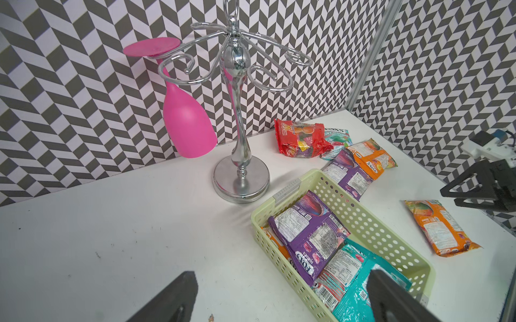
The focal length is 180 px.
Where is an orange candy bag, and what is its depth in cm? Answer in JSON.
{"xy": [448, 239], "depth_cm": 44.6}
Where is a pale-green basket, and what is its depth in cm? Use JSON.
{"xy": [371, 233], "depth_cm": 38.4}
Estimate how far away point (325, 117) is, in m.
0.77
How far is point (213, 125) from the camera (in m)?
0.52
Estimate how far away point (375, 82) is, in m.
0.77
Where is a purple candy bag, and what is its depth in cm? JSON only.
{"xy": [307, 227], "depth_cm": 37.6}
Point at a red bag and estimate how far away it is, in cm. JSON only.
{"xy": [301, 142], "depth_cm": 54.4}
